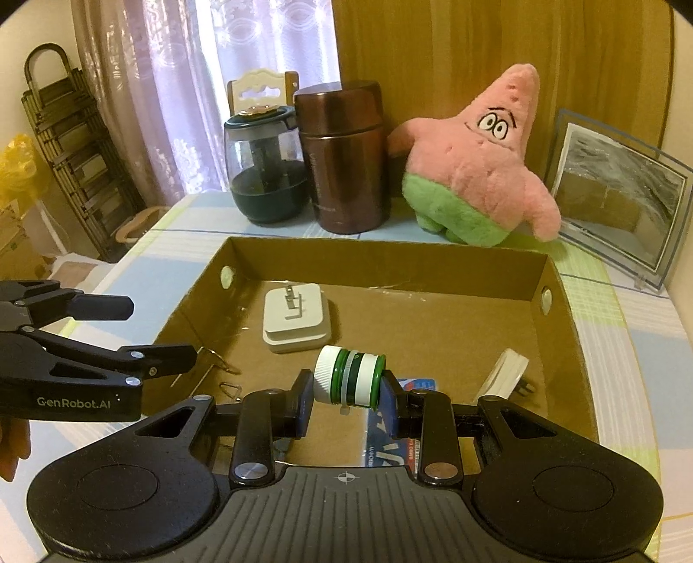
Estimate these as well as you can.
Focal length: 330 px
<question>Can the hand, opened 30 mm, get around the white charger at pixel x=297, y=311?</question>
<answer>No.</answer>
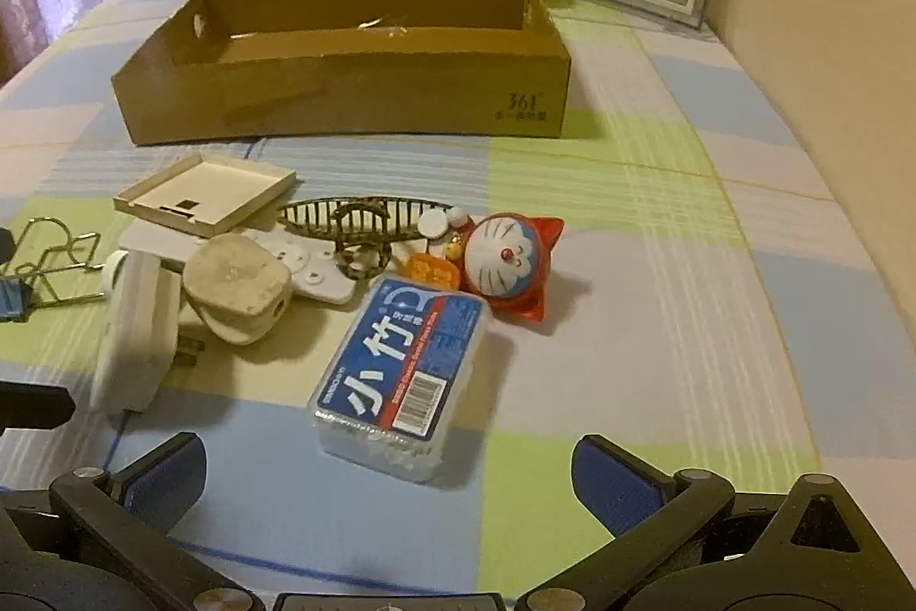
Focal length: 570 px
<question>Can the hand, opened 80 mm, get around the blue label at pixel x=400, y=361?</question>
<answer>Yes.</answer>
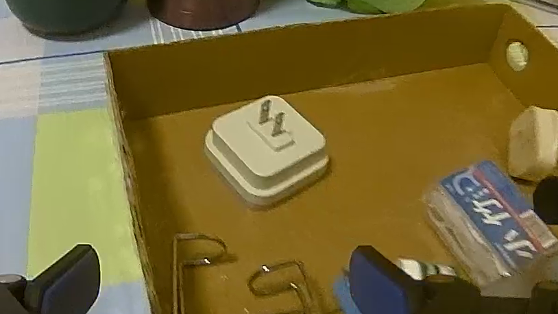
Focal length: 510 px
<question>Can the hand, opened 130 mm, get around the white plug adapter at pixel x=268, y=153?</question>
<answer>Yes.</answer>
